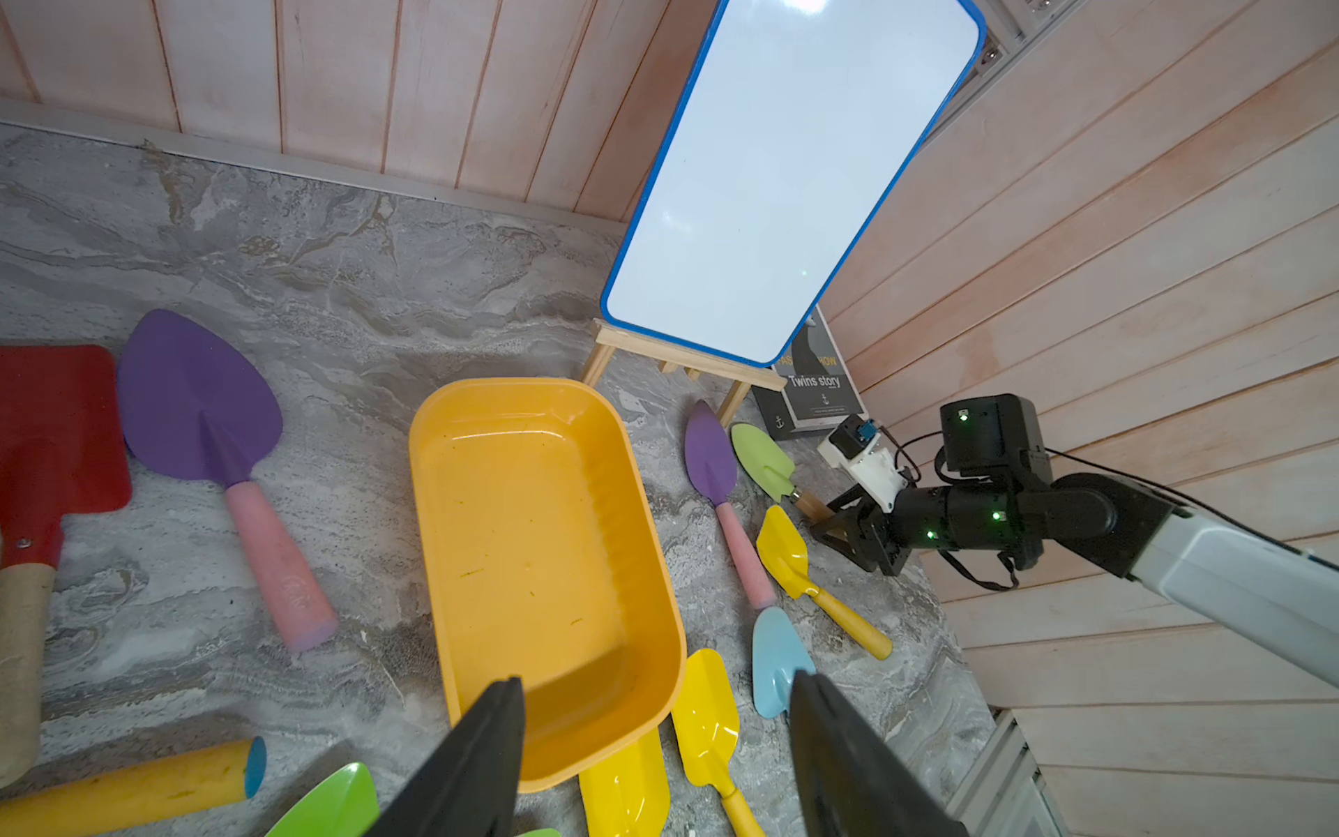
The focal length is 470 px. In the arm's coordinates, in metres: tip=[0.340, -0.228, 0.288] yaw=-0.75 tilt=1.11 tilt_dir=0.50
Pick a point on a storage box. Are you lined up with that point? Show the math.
Storage box: pixel (528, 551)
Going straight down, the gripper lands at: (427, 720)
Error right in the image: about 0.048 m
Error up in the image: about 0.106 m
Image right, in the arm's axes = (cos(yaw), sin(yaw)) = (cos(-0.75), sin(-0.75)) = (0.732, -0.682)
Image up, in the arm's axes = (-sin(yaw), cos(yaw)) = (0.682, 0.732)
Move = error right * image right + error up * image up = 0.048 * (0.732, -0.682) + 0.106 * (0.682, 0.732) = (0.107, 0.045) m
Goal = tip + move = (0.340, -0.228) + (0.107, 0.045) = (0.447, -0.183) m
Length of the move = sqrt(0.107^2 + 0.045^2) = 0.116 m
Lined up (within 0.02 m)? 0.116 >= 0.02, so no
